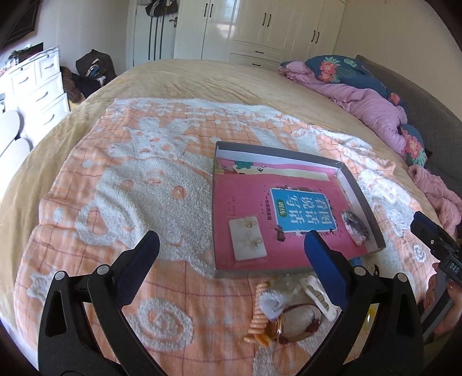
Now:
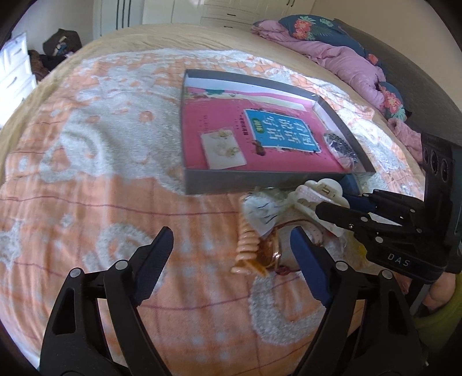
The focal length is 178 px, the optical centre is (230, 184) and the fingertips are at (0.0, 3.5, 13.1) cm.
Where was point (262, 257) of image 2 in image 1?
[269, 331]
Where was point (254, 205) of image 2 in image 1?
[267, 299]
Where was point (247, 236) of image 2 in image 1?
[258, 317]
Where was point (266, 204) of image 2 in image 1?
[277, 298]
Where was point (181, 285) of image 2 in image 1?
[204, 346]
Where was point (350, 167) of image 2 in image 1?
[361, 244]
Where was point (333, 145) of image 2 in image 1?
[348, 223]
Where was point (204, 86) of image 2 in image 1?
[233, 157]
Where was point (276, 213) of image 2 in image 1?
[284, 304]
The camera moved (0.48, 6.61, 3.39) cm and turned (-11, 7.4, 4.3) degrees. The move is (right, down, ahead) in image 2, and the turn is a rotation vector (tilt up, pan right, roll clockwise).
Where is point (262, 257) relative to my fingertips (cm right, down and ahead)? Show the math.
In image 1: (269, 331)
Lens distortion: too large to triangulate
Depth by eye ≈ 13.9 cm
Right of the camera ≈ 2.7 cm
Down from the camera ≈ 6.1 cm
From the fingertips = (right, down, depth) - fingertips = (2.7, 6.1, 13.9) - (0.0, 3.5, 13.1) = (2.7, 2.6, 0.8) cm
Between the fingers? no
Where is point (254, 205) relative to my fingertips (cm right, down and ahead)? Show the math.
In image 1: (267, 299)
Lens distortion: too large to triangulate
Depth by eye ≈ 13.9 cm
Right of the camera = (x - centre x) * depth / focal length = (254 - 230) * 13.9 / 178 = 1.9 cm
Down from the camera = (y - centre y) * depth / focal length = (205 - 184) * 13.9 / 178 = 1.6 cm
From the fingertips = (right, down, depth) - fingertips = (1.9, 1.6, 13.9) - (0.0, 3.5, 13.1) = (1.9, -1.9, 0.8) cm
Between the fingers? maybe
